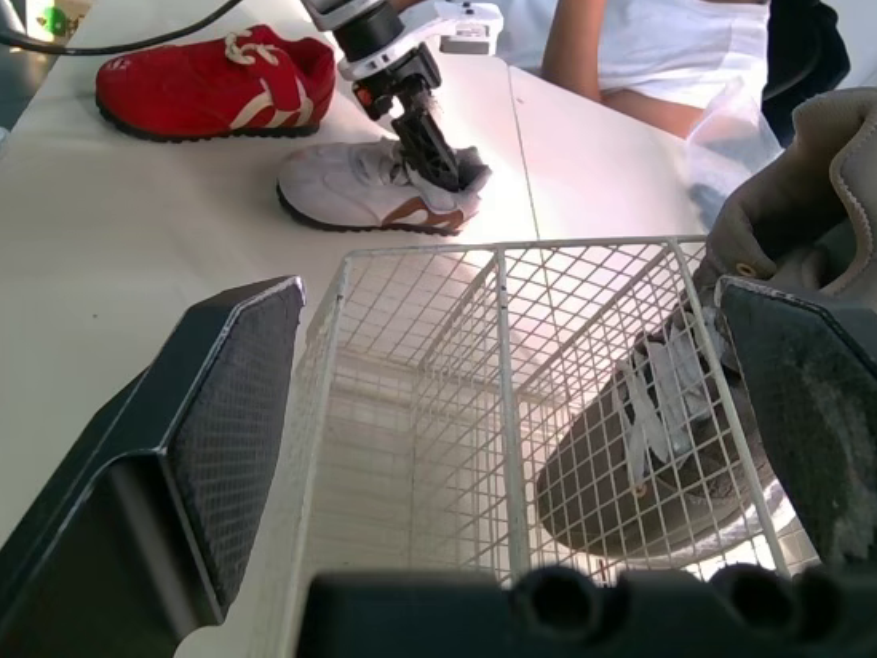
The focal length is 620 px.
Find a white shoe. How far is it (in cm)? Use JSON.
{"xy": [336, 187], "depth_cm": 41.7}
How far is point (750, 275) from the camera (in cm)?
24.2
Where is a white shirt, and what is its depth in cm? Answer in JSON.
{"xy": [673, 47], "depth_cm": 89.1}
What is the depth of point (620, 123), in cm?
76.1
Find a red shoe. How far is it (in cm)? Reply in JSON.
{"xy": [248, 83], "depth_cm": 42.5}
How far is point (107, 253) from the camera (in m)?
0.35
